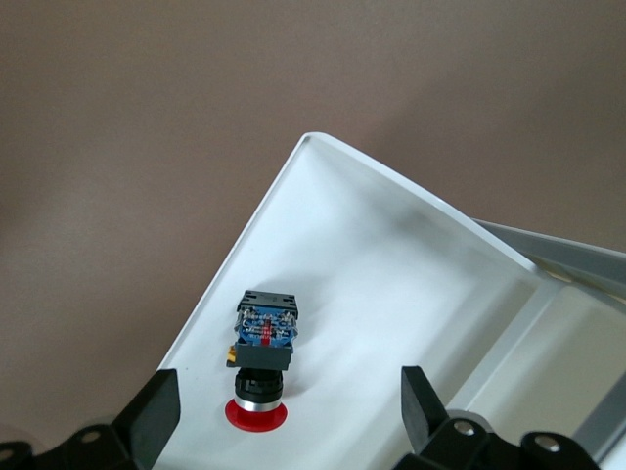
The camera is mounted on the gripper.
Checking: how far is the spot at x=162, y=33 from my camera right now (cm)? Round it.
34 centimeters

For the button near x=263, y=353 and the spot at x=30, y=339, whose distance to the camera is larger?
the spot at x=30, y=339

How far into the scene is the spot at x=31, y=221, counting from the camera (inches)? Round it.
14 inches

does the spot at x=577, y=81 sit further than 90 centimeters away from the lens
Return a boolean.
false

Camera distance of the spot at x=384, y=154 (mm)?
382 millimeters

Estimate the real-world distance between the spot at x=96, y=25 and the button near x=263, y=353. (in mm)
328 millimeters

